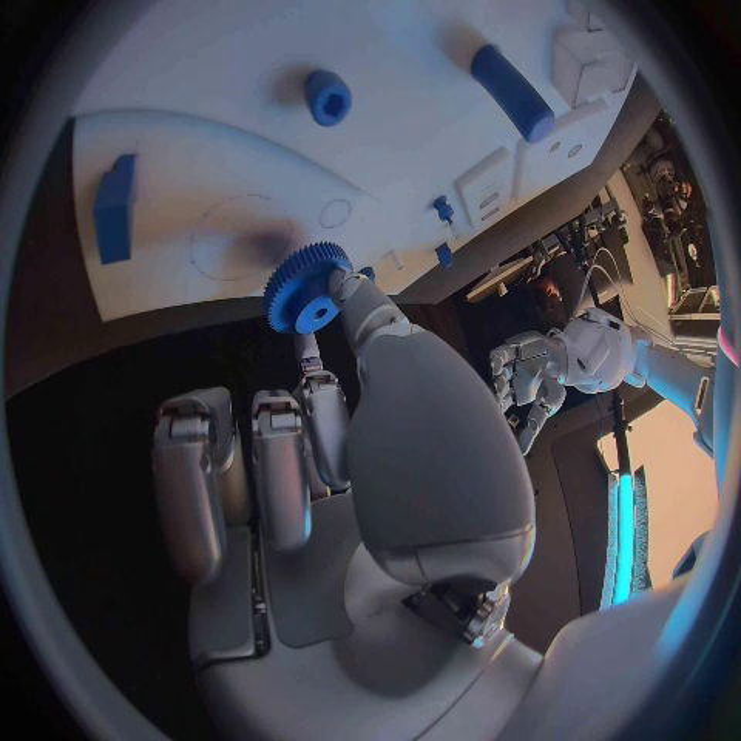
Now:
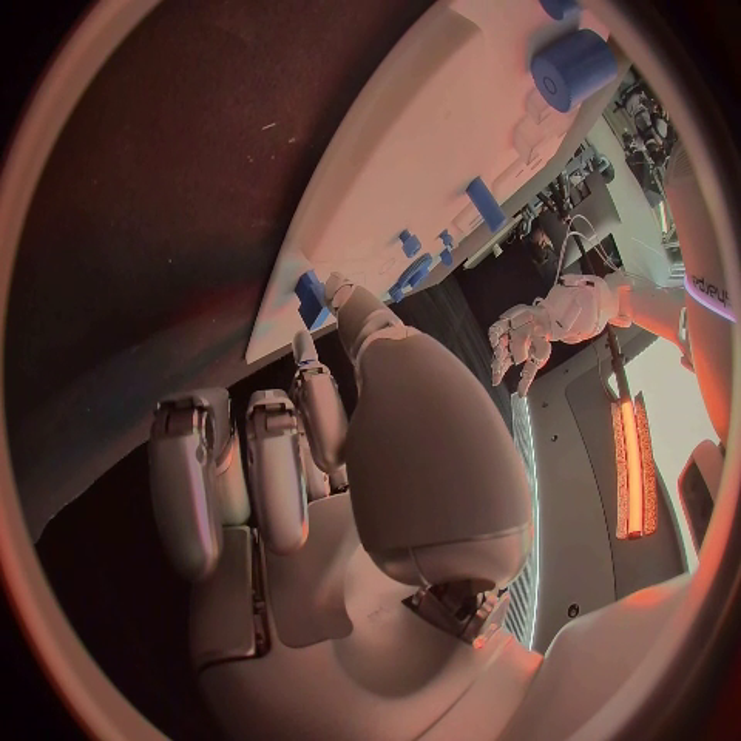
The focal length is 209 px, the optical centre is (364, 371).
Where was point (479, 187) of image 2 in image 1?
[499, 60]
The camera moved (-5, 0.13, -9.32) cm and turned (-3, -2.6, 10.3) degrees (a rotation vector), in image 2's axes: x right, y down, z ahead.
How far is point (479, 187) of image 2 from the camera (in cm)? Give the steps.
Match in image 1: (499, 60)
Lens distortion: too large to triangulate
Estimated depth ~ 12.1 cm
